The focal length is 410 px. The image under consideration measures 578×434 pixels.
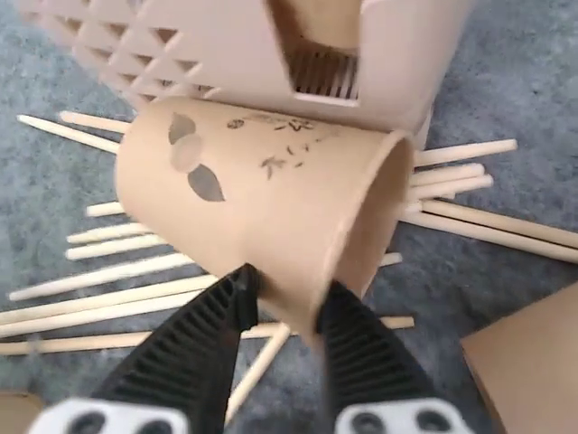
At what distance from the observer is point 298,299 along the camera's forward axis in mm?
121

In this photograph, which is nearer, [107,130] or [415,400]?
[415,400]

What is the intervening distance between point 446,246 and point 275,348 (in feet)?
0.28

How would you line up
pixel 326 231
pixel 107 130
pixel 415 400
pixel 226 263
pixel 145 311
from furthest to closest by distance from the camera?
1. pixel 107 130
2. pixel 145 311
3. pixel 226 263
4. pixel 326 231
5. pixel 415 400

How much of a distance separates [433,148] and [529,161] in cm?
4.0

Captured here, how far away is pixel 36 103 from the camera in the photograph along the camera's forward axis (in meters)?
0.22

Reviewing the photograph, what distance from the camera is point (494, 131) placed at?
18.2 centimetres

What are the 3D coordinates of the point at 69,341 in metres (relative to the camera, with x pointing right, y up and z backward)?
(-0.102, -0.055, -0.183)

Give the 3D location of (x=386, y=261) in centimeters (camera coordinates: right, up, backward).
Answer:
(3.8, -1.9, -17.5)

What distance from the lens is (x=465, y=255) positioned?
0.565 feet

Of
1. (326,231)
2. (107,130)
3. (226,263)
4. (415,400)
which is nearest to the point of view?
(415,400)

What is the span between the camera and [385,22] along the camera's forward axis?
0.306 ft

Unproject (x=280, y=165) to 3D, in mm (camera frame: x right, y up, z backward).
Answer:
(-5, 16, -127)

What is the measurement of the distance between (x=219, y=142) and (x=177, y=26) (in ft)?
0.13

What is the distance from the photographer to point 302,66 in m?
0.13

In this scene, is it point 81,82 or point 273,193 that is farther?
point 81,82

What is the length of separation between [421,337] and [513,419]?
0.172 feet

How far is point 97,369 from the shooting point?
0.18 metres

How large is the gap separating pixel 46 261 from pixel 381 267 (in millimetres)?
159

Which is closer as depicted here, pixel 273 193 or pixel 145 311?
pixel 273 193

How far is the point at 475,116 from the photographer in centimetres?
18.5

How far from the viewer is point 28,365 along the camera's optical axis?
187mm

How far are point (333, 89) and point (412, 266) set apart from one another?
0.275ft
